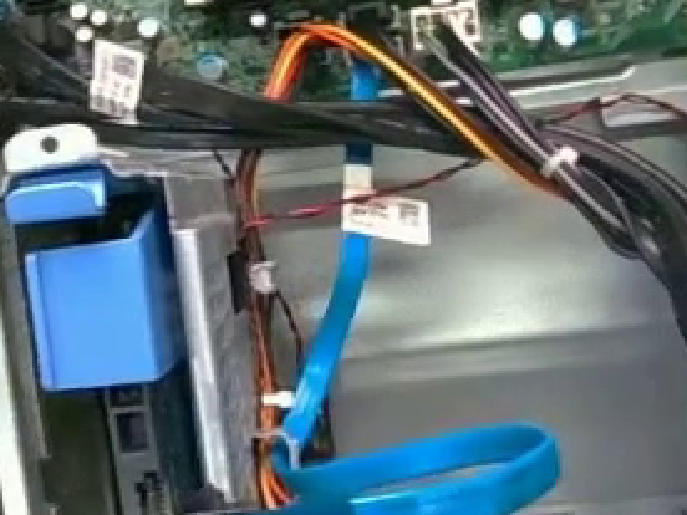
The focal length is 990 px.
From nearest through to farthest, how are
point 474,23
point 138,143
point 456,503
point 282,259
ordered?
point 456,503, point 138,143, point 474,23, point 282,259

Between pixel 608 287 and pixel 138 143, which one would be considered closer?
pixel 138 143

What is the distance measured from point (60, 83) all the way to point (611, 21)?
16.6cm

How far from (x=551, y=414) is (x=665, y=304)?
0.050 metres

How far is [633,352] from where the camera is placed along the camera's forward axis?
335 mm

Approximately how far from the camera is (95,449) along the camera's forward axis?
18.3cm

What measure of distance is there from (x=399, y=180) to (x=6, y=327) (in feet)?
0.409

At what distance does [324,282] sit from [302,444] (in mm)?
85

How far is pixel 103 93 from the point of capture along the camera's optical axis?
0.247 meters

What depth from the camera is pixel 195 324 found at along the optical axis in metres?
0.187

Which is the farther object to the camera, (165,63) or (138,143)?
(165,63)

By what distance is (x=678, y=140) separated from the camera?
1.051 feet

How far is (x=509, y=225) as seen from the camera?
1.094 feet

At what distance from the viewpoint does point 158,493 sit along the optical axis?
18.5 centimetres

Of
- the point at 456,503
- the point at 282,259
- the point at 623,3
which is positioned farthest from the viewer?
the point at 282,259

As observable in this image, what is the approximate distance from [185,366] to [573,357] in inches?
7.05

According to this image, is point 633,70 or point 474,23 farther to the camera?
point 633,70

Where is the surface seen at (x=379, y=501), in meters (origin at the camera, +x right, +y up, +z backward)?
(0.006, -0.045, -0.188)

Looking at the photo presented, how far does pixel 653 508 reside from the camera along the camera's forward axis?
33.8cm

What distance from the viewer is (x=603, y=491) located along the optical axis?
0.339 m

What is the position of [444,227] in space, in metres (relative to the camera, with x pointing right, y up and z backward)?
(0.032, 0.010, -0.334)

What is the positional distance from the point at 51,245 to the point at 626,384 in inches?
8.54

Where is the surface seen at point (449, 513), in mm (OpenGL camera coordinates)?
(20, -49, -195)
